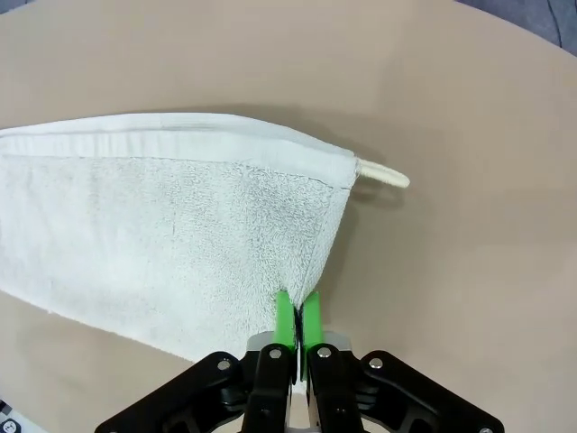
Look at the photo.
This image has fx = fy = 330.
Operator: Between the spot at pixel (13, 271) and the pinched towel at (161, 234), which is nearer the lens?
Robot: the pinched towel at (161, 234)
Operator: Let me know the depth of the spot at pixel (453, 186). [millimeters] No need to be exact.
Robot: around 191 mm
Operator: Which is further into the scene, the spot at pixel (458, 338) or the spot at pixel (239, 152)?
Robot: the spot at pixel (458, 338)
